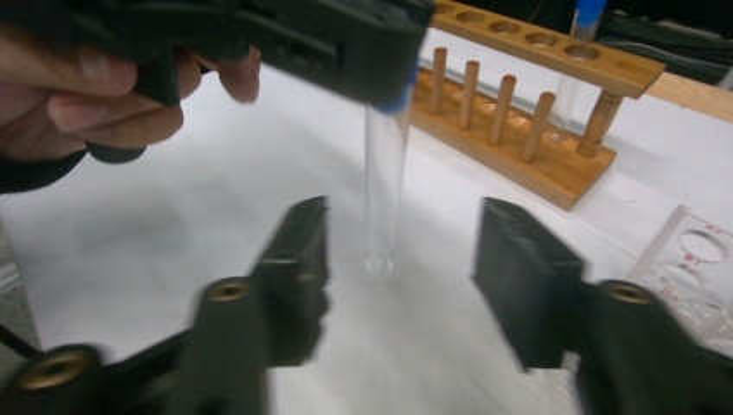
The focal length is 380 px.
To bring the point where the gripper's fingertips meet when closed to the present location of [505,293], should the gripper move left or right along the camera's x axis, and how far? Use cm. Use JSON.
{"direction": "right", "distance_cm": 2.4}

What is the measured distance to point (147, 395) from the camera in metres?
0.063

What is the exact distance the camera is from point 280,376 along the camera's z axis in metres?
0.203

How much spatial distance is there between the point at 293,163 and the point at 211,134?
9.6 cm

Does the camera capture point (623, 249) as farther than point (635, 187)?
No

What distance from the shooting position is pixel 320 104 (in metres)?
0.378

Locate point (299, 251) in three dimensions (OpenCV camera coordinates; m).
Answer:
(-0.014, 0.009, 0.078)

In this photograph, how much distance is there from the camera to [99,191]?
310 millimetres

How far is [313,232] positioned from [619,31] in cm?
218.5

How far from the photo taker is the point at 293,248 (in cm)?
7.9

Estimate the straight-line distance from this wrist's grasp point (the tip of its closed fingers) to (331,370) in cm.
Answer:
12.7

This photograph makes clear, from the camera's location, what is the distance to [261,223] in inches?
10.94

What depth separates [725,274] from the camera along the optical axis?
15.5 cm

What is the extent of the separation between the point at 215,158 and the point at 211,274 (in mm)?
124

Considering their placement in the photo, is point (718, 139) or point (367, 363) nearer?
point (367, 363)

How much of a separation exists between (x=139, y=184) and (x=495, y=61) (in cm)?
37.9

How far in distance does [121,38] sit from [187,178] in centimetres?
25.0

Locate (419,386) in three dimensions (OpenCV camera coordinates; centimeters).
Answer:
(2.8, 9.4, 19.7)

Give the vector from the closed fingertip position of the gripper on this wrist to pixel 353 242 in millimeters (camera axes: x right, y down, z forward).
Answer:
(-17, 18, 149)

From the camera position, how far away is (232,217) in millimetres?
284

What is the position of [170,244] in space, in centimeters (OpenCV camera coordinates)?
(-14.0, 2.7, 26.9)

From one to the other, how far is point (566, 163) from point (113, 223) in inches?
13.63

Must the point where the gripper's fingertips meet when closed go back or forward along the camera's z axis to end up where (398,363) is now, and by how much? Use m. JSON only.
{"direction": "forward", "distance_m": 0.092}

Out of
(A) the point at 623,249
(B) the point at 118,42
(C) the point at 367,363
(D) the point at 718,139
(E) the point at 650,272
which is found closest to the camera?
(B) the point at 118,42

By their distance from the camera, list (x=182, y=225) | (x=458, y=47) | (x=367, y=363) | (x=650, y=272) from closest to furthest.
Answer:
(x=650, y=272) < (x=367, y=363) < (x=182, y=225) < (x=458, y=47)

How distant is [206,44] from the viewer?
9.3 cm

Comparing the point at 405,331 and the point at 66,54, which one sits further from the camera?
the point at 405,331
